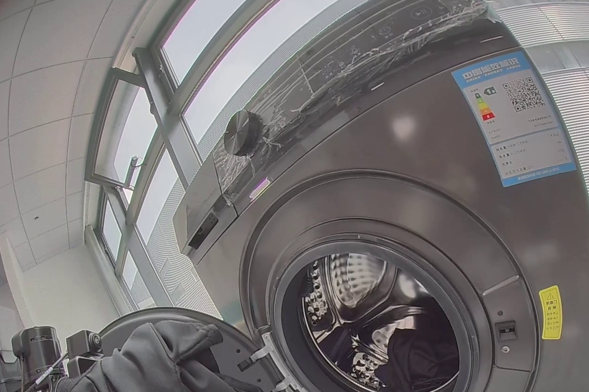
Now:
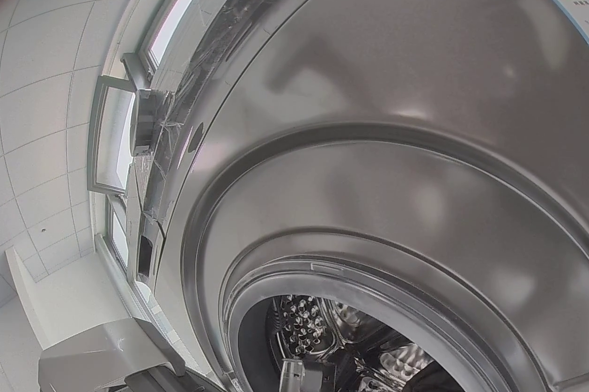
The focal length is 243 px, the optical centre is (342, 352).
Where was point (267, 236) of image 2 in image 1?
[329, 220]
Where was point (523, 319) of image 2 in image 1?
[460, 260]
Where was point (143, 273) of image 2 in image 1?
[193, 246]
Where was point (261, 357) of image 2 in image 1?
[293, 312]
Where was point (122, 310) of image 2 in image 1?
[108, 301]
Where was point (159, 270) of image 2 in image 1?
[216, 244]
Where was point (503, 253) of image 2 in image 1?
[449, 230]
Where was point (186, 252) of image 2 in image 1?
[255, 227]
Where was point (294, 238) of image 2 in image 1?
[347, 222]
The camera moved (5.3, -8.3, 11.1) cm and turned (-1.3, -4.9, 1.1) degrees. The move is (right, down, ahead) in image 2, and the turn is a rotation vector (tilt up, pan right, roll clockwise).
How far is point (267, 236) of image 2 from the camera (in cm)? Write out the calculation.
Match in image 1: (329, 220)
Lens distortion: too large to triangulate
Depth by eye ≈ 14.5 cm
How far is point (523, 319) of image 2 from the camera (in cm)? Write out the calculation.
Match in image 1: (460, 260)
Lens distortion: too large to triangulate
Depth by eye ≈ 9.0 cm
